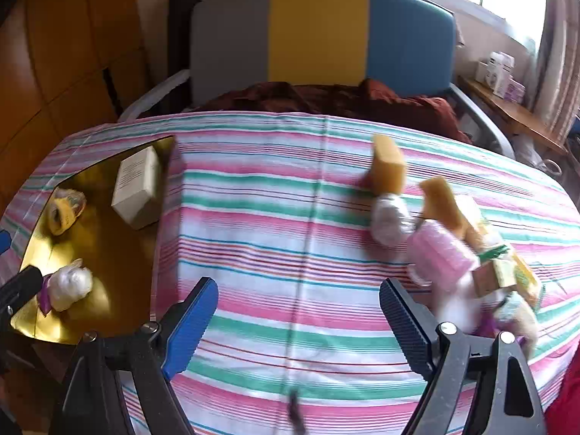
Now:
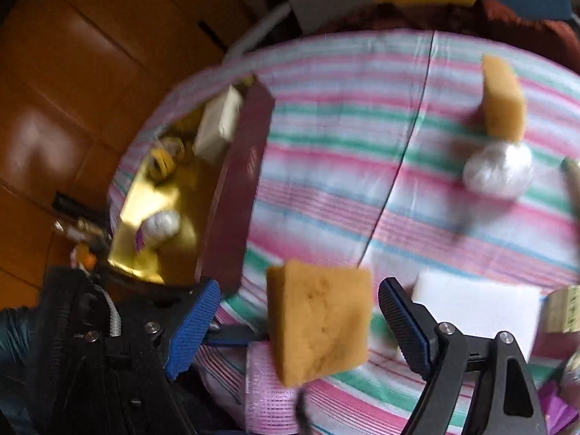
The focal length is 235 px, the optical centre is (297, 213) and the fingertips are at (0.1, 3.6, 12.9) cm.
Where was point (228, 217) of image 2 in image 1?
[163, 269]
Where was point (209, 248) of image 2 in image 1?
[157, 298]
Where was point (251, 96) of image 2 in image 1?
[171, 157]
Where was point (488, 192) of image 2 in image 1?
[387, 235]
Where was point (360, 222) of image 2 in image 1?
[288, 269]
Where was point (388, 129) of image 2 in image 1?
[296, 193]
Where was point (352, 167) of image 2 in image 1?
[271, 225]
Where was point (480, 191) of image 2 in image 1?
[380, 236]
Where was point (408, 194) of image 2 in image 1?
[323, 243]
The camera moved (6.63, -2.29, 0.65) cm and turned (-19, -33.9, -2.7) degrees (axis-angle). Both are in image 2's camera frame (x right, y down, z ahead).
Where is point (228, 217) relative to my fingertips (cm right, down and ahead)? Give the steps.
Same point in image 1: (163, 269)
Lens distortion: too large to triangulate
Depth ≈ 20.4 cm
Right of the camera ≈ -6.2 cm
Down from the camera ≈ 0.3 cm
From the fingertips = (right, down, depth) - fingertips = (-6.2, 0.3, 20.4) - (0.1, 3.6, 12.9) = (-6.3, -3.3, 7.5) cm
Between the fingers? no
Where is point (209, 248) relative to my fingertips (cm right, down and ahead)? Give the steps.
Same point in image 1: (157, 298)
Lens distortion: too large to triangulate
Depth ≈ 17.9 cm
Right of the camera ≈ -7.2 cm
Down from the camera ≈ 2.8 cm
From the fingertips = (right, down, depth) - fingertips = (-7.2, 2.8, 17.9) - (0.1, 3.6, 12.9) = (-7.3, -0.8, 5.0) cm
Between the fingers? no
